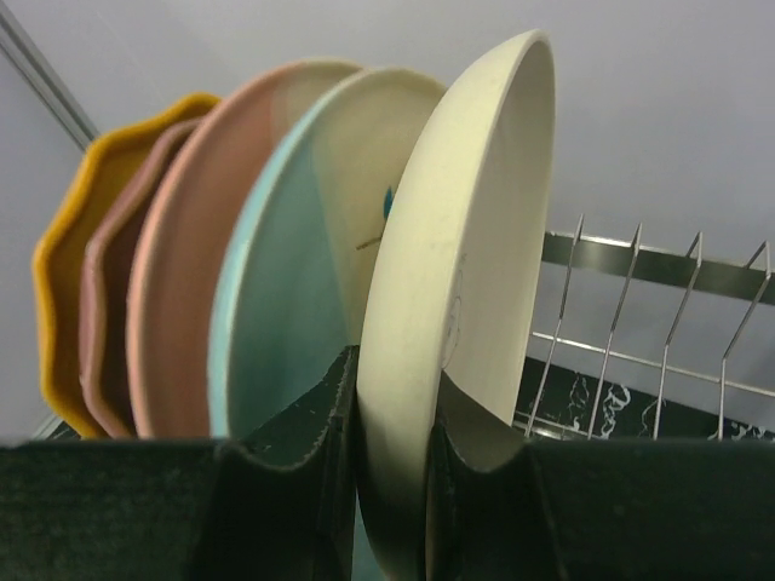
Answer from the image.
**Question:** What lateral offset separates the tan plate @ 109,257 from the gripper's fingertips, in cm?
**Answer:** My estimate is 9.4 centimetres to the left.

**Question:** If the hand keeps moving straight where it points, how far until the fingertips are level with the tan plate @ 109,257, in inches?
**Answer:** 1.2 inches more.

